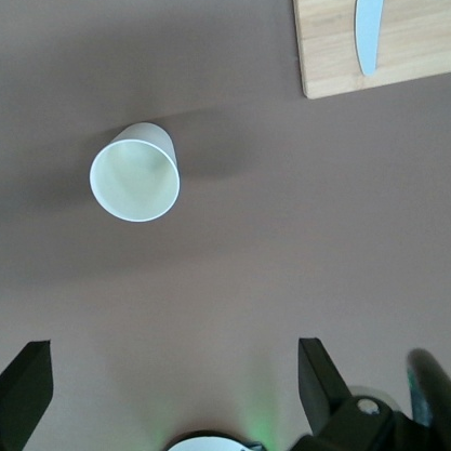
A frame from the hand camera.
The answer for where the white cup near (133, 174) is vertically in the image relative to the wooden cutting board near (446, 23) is down.
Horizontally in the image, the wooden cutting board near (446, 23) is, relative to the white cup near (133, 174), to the right.
